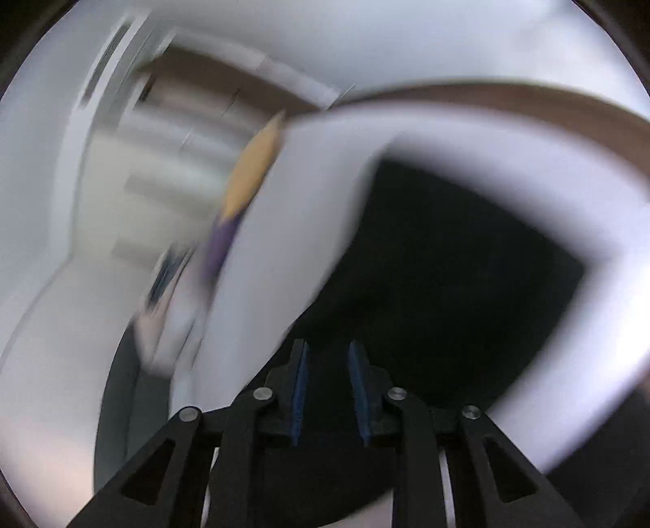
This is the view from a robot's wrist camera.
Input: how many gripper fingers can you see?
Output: two
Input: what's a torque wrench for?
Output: tightening bolts to a set torque
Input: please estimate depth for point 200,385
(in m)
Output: 0.995 m.
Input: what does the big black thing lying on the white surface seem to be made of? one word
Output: fabric
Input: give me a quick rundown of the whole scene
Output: A gripper is held over a white surface with a large black piece of what looks like cloth on it. Beyond it are a blurry yellow shape, something purple and some pale pinkish items, in a room with light walls. The view is tilted and mostly out of focus.
